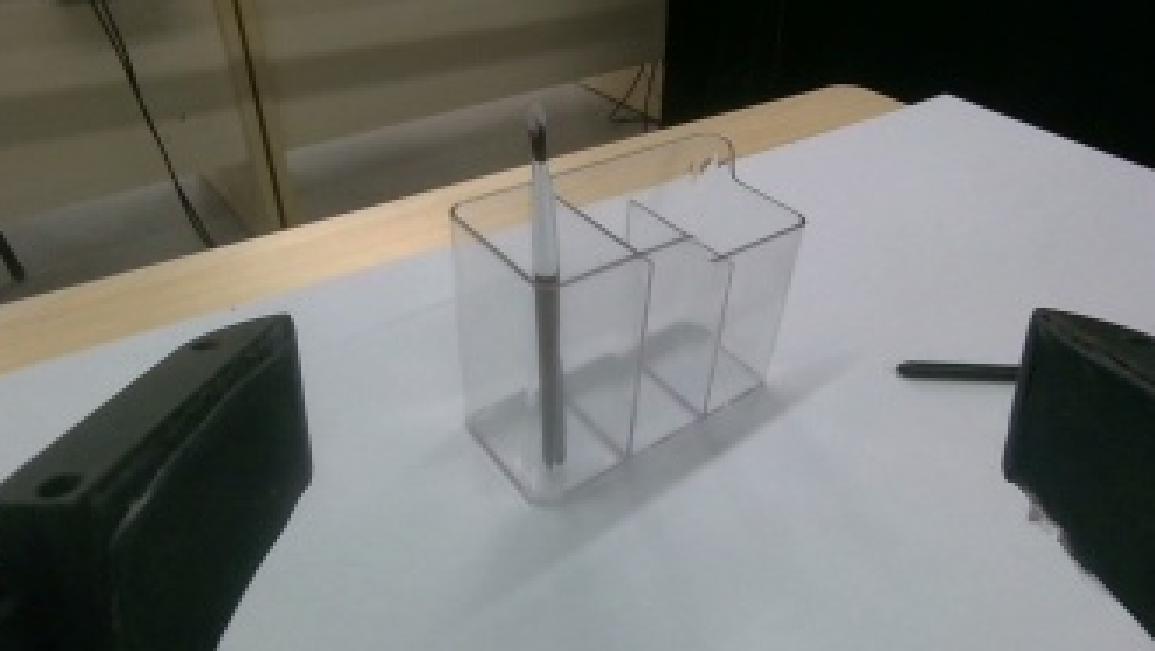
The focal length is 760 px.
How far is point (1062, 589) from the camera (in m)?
0.263
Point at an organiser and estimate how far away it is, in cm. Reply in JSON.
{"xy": [680, 309], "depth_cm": 26.9}
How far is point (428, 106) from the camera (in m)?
1.629
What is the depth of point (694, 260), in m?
0.261
